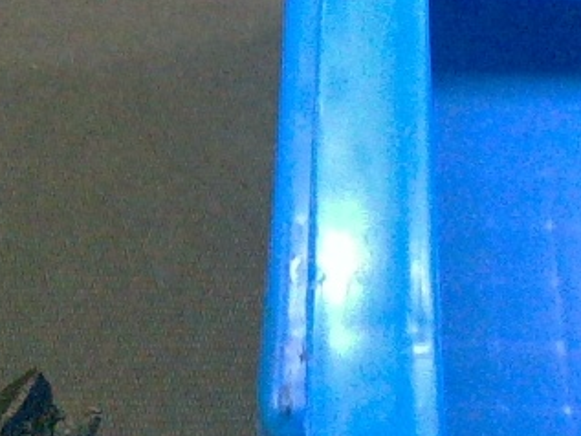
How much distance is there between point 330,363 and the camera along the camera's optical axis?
0.276ft

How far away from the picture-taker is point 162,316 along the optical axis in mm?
259

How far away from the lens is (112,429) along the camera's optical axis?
9.48 inches

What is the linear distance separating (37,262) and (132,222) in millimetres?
37

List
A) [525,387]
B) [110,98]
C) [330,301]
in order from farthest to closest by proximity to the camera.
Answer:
[110,98] > [525,387] > [330,301]

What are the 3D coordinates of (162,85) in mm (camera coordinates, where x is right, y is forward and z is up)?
(-53, 308, 55)

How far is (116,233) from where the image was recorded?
275mm

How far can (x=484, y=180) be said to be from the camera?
279mm

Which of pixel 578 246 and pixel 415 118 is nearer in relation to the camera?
pixel 415 118

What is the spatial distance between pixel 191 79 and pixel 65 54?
0.183ft

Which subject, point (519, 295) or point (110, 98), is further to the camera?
point (110, 98)

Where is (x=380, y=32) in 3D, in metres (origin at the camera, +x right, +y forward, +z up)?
(0.012, 0.103, 0.026)

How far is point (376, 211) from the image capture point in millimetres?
92

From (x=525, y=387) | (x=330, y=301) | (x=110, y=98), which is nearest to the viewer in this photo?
(x=330, y=301)

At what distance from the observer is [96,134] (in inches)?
11.64

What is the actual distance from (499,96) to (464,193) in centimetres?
4.7

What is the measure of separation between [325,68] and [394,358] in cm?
4.1

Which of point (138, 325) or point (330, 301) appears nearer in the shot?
point (330, 301)

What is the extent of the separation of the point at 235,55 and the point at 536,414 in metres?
0.185

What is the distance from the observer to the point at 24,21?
1.071ft

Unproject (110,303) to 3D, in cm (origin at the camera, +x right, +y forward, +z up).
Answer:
(-6.3, 26.1, -3.0)

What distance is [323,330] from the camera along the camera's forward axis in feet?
0.282

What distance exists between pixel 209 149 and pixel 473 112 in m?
0.105
